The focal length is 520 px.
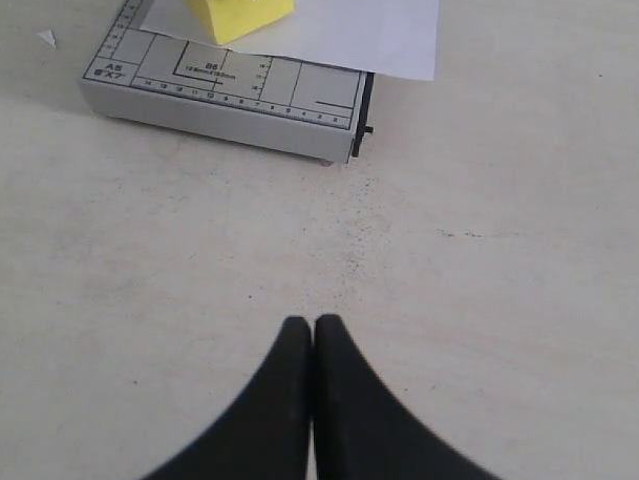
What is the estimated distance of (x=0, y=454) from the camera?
0.840 ft

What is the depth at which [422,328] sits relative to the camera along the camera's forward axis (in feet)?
0.994

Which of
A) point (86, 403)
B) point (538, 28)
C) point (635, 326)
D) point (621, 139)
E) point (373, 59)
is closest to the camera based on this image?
point (86, 403)

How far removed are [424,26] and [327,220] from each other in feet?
0.525

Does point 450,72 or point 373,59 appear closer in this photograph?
point 373,59

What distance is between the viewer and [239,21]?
1.119 feet

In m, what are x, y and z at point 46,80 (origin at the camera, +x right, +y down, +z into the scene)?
(-0.197, -0.115, 0.370)

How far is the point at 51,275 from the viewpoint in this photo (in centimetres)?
30.1

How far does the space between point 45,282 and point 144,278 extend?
0.055m

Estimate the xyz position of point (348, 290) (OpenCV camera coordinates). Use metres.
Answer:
(0.018, 0.030, 0.310)

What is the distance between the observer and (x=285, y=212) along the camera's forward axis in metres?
0.332

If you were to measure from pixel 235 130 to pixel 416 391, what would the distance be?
194mm

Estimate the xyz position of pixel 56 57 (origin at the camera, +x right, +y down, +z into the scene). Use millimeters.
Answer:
(-196, -136, 381)

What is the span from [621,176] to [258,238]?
25.8 centimetres

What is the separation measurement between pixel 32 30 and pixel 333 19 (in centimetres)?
23.3

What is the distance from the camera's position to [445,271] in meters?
0.321

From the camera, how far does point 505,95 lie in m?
0.398

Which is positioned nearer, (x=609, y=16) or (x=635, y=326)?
(x=635, y=326)

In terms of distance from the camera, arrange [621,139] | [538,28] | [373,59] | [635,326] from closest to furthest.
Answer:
[635,326] < [373,59] < [621,139] < [538,28]

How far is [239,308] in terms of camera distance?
300mm

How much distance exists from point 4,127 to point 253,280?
20.4cm

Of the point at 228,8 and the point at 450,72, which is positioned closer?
the point at 228,8

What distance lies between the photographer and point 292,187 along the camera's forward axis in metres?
0.342
